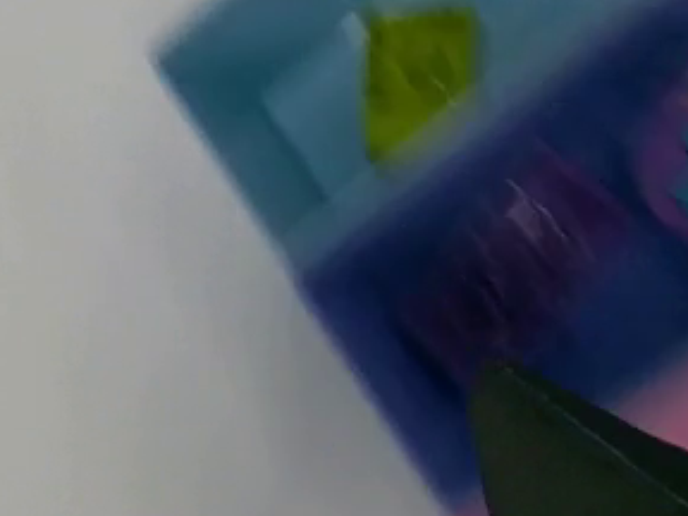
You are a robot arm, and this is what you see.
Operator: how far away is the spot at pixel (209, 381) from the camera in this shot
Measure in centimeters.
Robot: It's roughly 32.9 cm from the lens.
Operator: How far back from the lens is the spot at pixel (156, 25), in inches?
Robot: Approximately 13.6 in.
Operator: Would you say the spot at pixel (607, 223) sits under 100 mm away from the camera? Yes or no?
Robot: no
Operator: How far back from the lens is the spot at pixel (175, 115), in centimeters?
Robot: Looks like 34.0 cm.
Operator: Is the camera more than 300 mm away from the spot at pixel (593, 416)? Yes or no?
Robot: no
